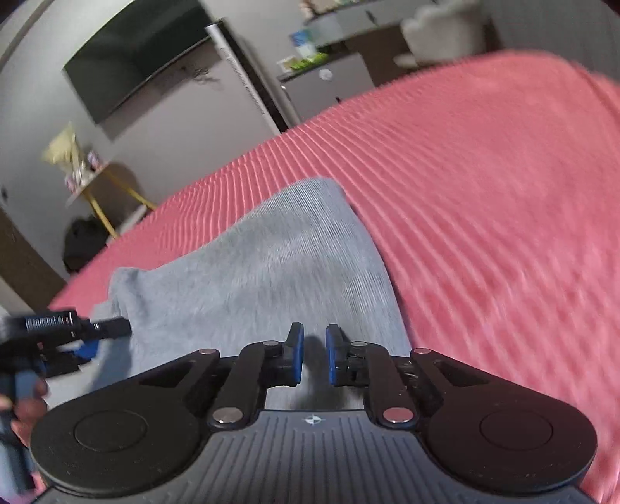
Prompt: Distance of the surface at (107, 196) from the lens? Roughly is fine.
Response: 1.73m

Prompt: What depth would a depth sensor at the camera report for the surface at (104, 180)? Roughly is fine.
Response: 1.65m

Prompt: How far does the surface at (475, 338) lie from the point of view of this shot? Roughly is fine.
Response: 0.16m

